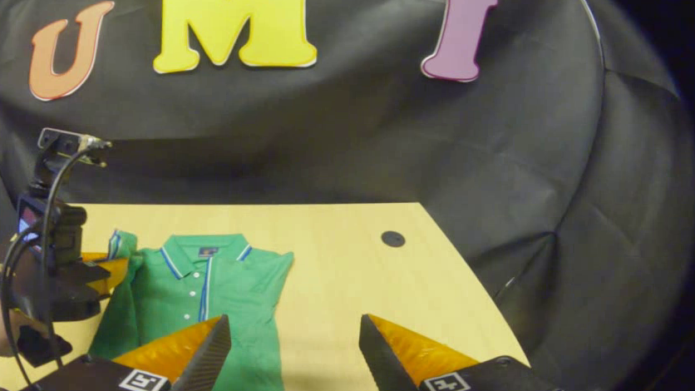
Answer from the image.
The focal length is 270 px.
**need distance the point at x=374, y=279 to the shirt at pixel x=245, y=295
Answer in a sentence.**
The segment joining the point at x=374, y=279 and the shirt at pixel x=245, y=295 has a length of 20.6 cm.

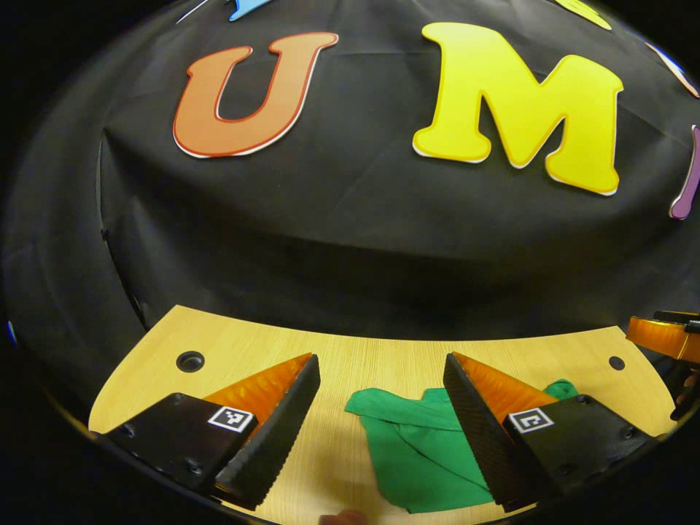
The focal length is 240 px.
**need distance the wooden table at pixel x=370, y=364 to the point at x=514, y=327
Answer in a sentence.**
The segment joining the wooden table at pixel x=370, y=364 and the point at x=514, y=327 has a length of 25.1 cm.

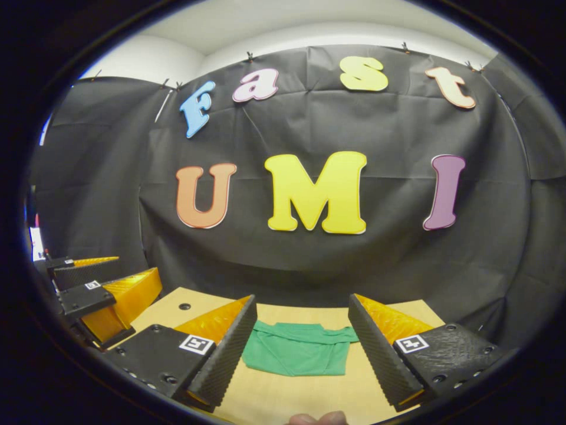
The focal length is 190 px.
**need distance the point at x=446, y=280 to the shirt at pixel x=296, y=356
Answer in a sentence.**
The segment joining the point at x=446, y=280 and the shirt at pixel x=296, y=356 has a length of 62.5 cm.

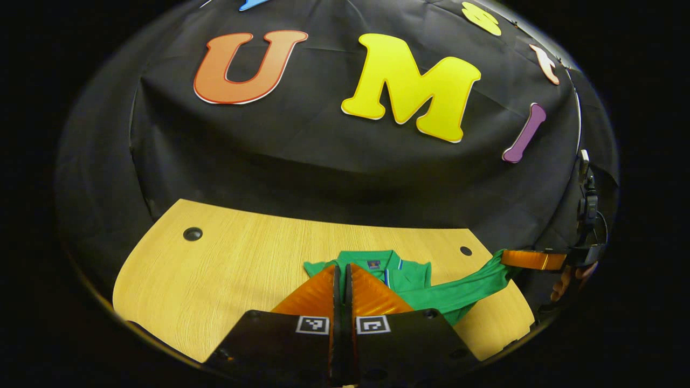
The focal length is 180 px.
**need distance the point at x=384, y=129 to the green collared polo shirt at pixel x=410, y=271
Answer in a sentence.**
The segment joining the point at x=384, y=129 and the green collared polo shirt at pixel x=410, y=271 has a length of 36.4 cm.

